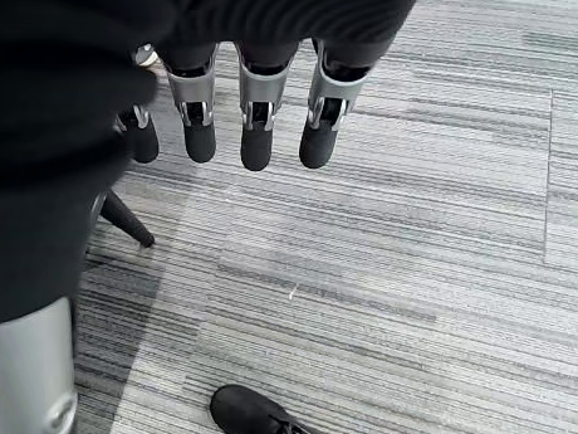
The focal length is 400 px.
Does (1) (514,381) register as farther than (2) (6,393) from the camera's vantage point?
Yes

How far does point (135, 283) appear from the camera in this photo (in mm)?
607

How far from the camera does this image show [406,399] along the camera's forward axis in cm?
54.4

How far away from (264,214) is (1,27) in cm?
61.5

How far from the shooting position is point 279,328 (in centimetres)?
57.9

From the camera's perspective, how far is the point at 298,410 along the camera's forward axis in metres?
0.535

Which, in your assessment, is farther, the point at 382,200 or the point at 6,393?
the point at 382,200

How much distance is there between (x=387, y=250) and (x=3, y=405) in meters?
0.599

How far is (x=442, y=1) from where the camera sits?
81.9 centimetres

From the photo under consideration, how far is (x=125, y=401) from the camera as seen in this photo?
537 millimetres

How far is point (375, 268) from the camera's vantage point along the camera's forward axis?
616 millimetres

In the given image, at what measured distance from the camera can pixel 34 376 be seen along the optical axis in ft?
0.213

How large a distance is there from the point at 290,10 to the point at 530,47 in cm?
84.8

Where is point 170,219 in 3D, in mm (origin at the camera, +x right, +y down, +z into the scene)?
(-201, 3, 651)

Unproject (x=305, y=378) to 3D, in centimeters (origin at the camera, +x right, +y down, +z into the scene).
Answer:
(2.4, 22.7, 55.3)

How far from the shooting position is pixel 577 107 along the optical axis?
0.724 meters

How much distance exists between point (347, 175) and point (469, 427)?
0.392 metres

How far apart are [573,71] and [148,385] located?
33.49 inches

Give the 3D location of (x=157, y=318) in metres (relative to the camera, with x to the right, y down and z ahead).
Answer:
(-0.204, 0.158, 0.585)

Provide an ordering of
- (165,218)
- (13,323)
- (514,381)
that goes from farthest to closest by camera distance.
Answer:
(165,218)
(514,381)
(13,323)

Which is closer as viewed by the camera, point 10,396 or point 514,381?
point 10,396

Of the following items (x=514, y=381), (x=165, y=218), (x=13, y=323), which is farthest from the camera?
(x=165, y=218)

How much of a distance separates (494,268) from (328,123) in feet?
1.788
